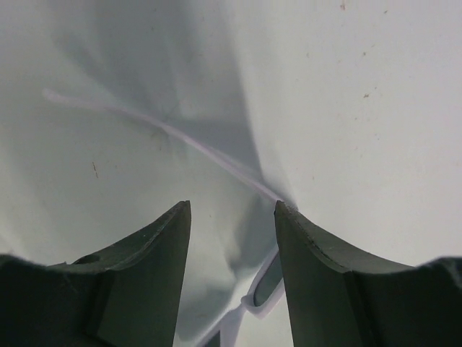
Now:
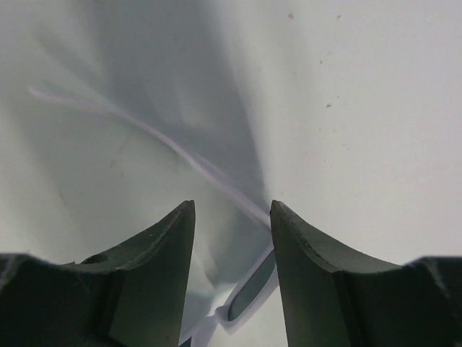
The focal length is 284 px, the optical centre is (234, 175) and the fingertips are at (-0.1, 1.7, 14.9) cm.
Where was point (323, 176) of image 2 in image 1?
[351, 164]
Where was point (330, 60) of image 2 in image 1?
[374, 52]
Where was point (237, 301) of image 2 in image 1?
[261, 287]
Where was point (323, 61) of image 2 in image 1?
[366, 53]
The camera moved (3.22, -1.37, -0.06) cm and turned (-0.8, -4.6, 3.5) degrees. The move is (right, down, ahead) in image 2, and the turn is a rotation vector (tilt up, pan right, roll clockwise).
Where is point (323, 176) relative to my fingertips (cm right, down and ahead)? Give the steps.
Match in image 1: (351, 164)
Lens distortion: small
With the camera's turn undone = (351, 164) rotated by (0.8, 4.6, -3.5) degrees = (378, 151)
Shift in x = 378 - 323 = 55 px
Pixels from centre = 378 - 234 = 144 px
Depth = (focal length * move right - pixels from centre * move ahead) / shift = (284 * 3.22 - 144 * (-0.06)) / 55 = (914.48 - (-8.64)) / 55 = 923.12 / 55 = 16.8 cm
Right of the camera = (x - centre x) * depth / focal length = (323 - 234) * 16.8 / 284 = 5.3 cm
Down from the camera = (y - centre y) * depth / focal length = (176 - 175) * 16.8 / 284 = 0.1 cm
From the fingertips = (right, down, depth) - fingertips = (5.3, 0.1, 16.8) - (-0.1, 1.7, 14.9) = (5.4, -1.6, 1.9) cm
Between the fingers? no
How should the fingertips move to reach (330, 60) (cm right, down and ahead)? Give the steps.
Match in image 1: (374, 52)
Lens distortion: small
With the camera's turn undone = (374, 52) rotated by (0.8, 4.6, -3.5) degrees = (396, 32)
Shift in x = 396 - 330 = 66 px
Pixels from centre = 396 - 234 = 162 px
Depth = (focal length * move right - pixels from centre * move ahead) / shift = (284 * 3.22 - 162 * (-0.06)) / 66 = (914.48 - (-9.72)) / 66 = 924.2 / 66 = 14.0 cm
Right of the camera = (x - centre x) * depth / focal length = (330 - 234) * 14.0 / 284 = 4.7 cm
Down from the camera = (y - centre y) * depth / focal length = (60 - 175) * 14.0 / 284 = -5.7 cm
From the fingertips = (right, down, depth) - fingertips = (4.7, -5.7, 14.0) - (-0.1, 1.7, 14.9) = (4.8, -7.4, -0.9) cm
Between the fingers? no
